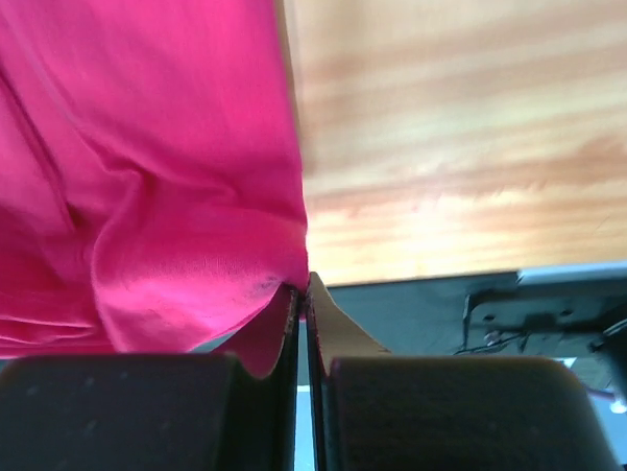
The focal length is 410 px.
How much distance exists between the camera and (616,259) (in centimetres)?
20.5

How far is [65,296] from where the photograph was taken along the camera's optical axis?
0.198 metres

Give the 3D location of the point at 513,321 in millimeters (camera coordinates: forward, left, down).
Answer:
(240, -118, 51)

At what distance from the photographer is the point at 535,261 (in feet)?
0.682

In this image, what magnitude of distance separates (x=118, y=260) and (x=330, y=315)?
0.110 meters

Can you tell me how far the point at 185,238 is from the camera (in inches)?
6.52

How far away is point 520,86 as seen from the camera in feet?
0.462

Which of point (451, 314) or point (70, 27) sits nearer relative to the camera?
point (70, 27)

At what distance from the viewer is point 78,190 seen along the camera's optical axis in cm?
16.9

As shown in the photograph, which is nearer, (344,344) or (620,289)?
(344,344)

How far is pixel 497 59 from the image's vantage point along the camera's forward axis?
0.134m

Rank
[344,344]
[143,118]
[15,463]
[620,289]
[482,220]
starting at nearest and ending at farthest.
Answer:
1. [15,463]
2. [344,344]
3. [143,118]
4. [482,220]
5. [620,289]

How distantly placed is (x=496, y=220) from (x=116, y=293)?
0.175 meters

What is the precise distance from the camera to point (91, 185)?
0.167 metres

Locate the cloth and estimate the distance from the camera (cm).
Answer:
(166, 210), 16.9 cm

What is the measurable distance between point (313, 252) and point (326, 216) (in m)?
0.027

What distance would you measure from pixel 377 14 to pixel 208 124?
0.230 ft

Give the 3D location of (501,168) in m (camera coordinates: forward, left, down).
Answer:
(0.167, -0.077, -0.028)
